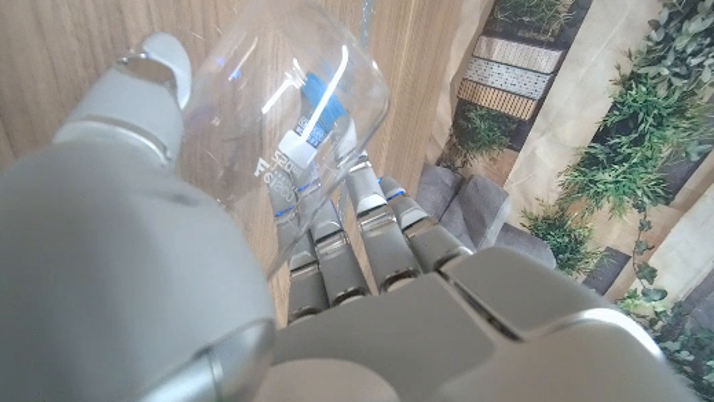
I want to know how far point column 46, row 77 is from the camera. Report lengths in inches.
Approx. 5.4 in.

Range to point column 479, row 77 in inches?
Approx. 20.0 in.

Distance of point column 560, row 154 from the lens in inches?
Approx. 18.1 in.

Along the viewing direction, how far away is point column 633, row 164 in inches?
Approx. 16.7 in.

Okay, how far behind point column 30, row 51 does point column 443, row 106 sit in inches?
Approx. 16.6 in.

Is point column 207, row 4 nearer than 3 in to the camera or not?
No.

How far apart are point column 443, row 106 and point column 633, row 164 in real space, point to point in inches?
Approx. 10.6 in.

